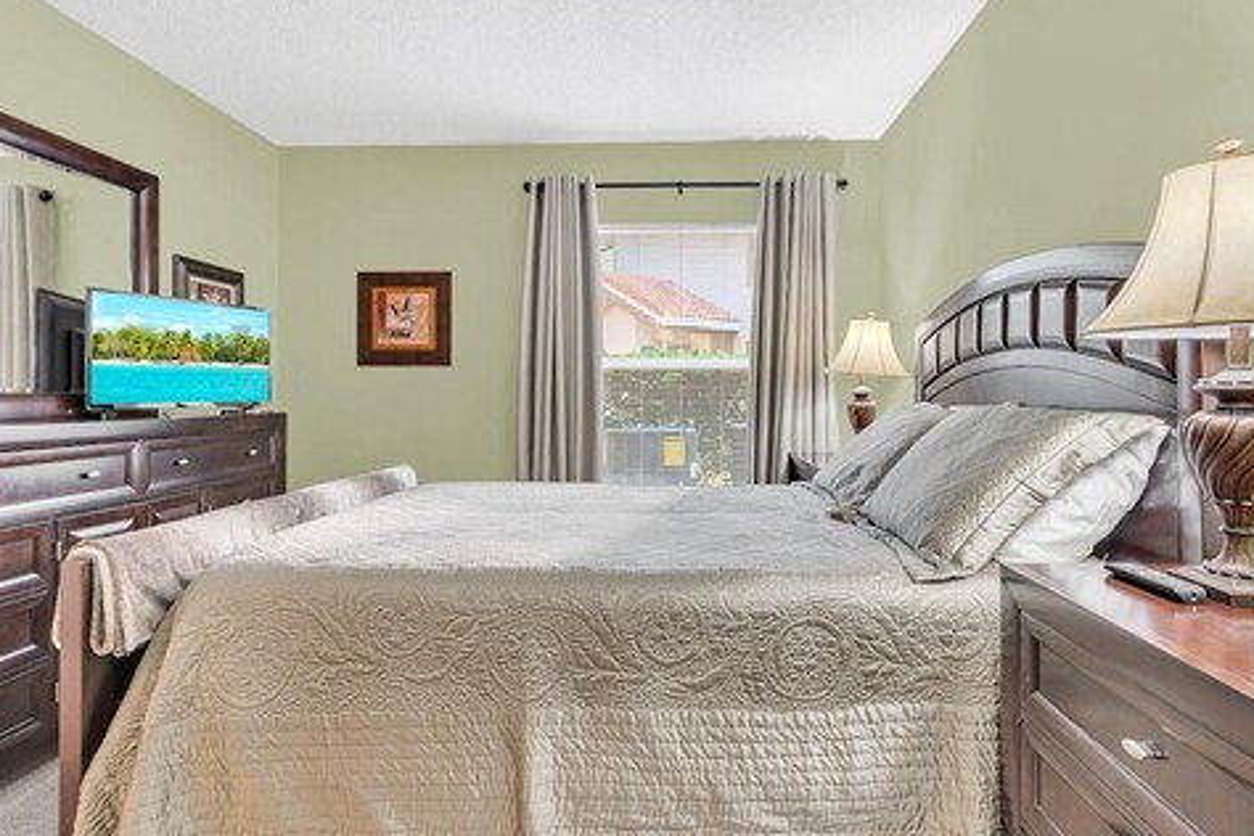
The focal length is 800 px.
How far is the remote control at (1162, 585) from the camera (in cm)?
121.2
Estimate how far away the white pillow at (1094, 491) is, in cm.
165.5
